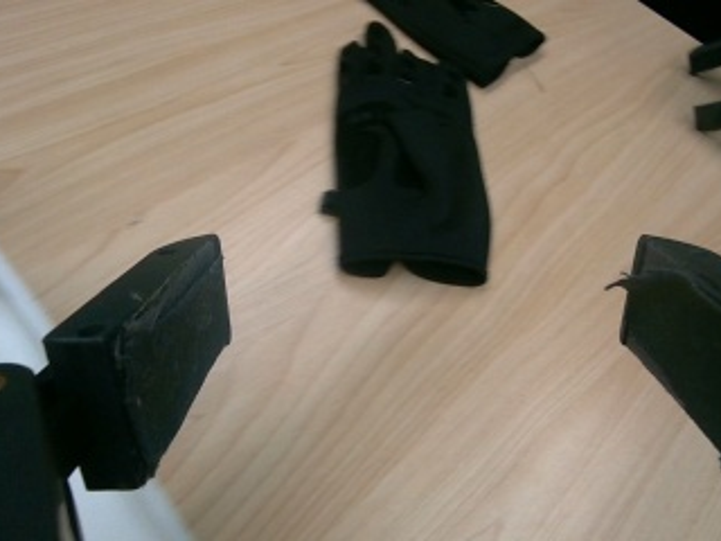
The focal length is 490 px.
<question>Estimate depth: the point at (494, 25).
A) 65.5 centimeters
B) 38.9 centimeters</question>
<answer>B) 38.9 centimeters</answer>
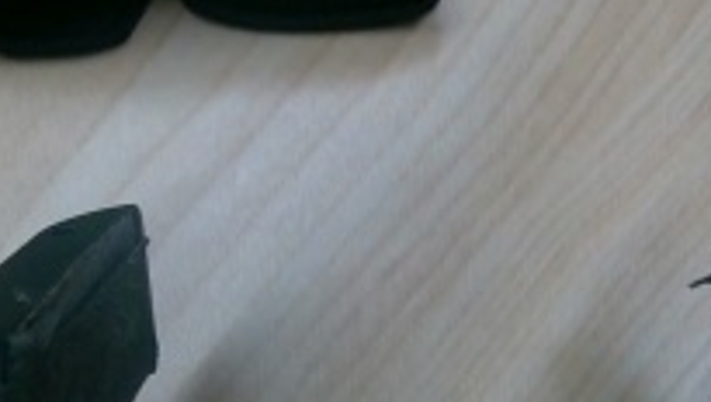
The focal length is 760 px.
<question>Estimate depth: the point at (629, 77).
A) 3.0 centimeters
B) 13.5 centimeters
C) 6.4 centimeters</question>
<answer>B) 13.5 centimeters</answer>
